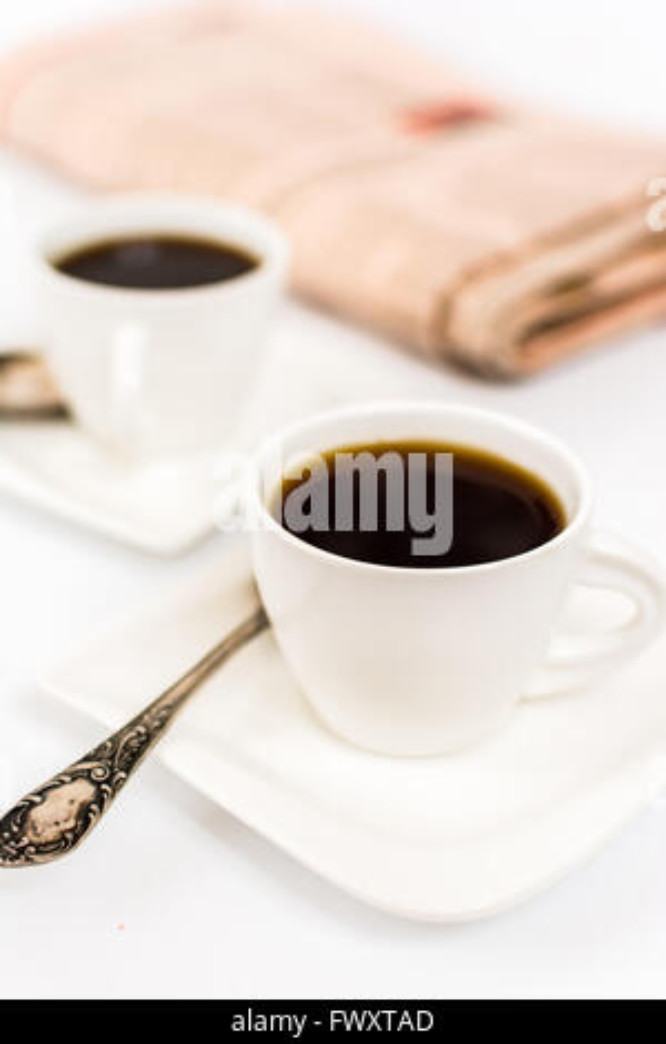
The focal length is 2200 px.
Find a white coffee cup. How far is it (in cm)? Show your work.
Position in the image: (158, 332)
Edges: (125, 452), (194, 196)
Size in pixels = √((194 - 125)² + (452 - 196)²) = 265 px
Real size ≈ 6.8 cm
Distance = focal length × real size / size in pixels = 2200 × 6.8 / 265 = 56.5 cm
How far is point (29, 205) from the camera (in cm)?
75.5
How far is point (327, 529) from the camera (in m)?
0.454
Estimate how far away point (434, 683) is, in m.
0.441
